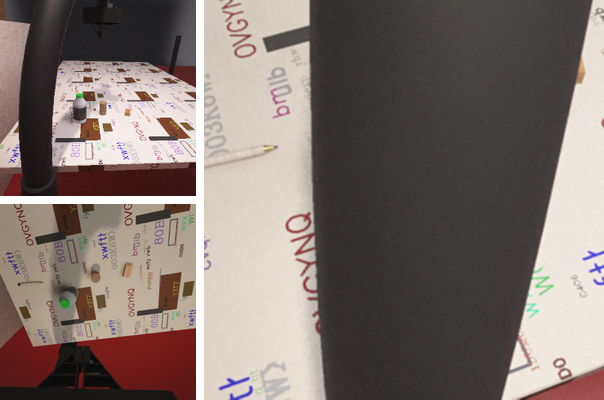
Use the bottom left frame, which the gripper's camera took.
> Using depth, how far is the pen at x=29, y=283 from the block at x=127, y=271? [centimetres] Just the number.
40.2
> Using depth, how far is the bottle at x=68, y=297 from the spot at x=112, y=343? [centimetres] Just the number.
115.9
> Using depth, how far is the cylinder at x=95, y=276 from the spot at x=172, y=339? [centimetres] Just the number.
142.5
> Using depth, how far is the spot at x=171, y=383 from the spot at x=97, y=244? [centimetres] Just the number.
213.9
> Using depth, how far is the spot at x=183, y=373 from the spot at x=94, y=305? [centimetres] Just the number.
186.5
